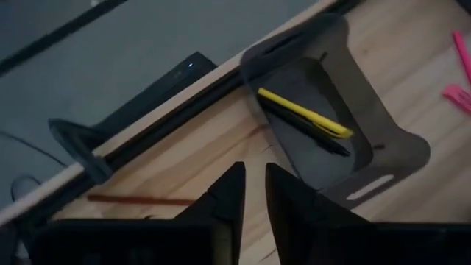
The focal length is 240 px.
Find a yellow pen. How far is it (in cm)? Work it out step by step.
Pixel: (331, 127)
Edge pixels: (258, 91), (349, 136)
Size in the image = sqrt((349 - 258)**2 + (136 - 91)**2) = 102 px
Physical size ~ 13.5 cm
Depth = focal length * physical size / size in the image = 240 * 13.5 / 102 = 31.8 cm
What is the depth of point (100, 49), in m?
1.244
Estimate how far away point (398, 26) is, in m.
0.356
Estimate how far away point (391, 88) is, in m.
0.339
